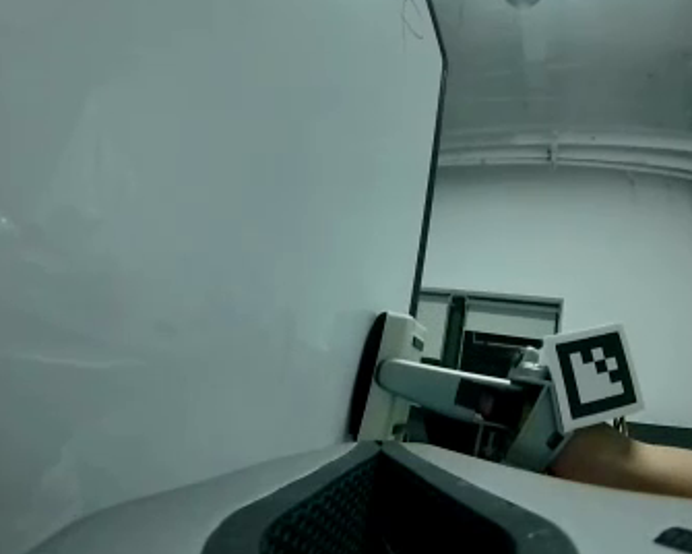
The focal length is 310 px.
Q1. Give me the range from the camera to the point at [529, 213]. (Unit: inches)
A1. The point at [529, 213] sits about 87.2 in away.

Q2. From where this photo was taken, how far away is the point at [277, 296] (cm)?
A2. I'd estimate 15.6 cm.

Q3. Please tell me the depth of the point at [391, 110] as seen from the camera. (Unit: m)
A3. About 0.262 m.

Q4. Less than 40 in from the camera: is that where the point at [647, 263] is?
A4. Nope

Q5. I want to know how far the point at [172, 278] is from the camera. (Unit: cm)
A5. About 10.4 cm.

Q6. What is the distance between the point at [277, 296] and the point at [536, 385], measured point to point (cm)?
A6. Somewhere around 17.6 cm.

